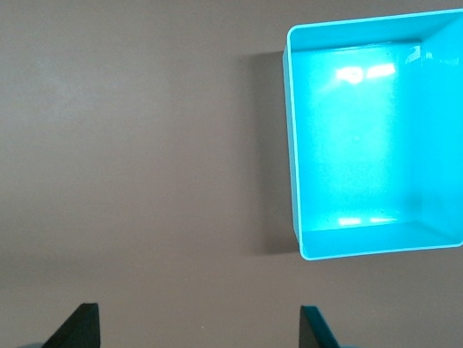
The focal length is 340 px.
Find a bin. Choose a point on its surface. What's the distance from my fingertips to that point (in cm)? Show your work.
Where the fingertips would meet: at (203, 313), depth ≈ 16.4 cm
Bin: at (294, 151), depth ≈ 47.5 cm
Ahead = object depth − fingertip depth = 47.5 − 16.4 = 31.1 cm
Right of the fingertips ≈ 10.6 cm
Down from the fingertips ≈ -11.0 cm
Distance = √(ahead² + right² + down²) = √(31.1² + 10.6² + (-11.0)²) = 34.6 cm
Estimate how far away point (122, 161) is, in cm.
57.1
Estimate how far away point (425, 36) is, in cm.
52.2
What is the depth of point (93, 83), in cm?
55.0
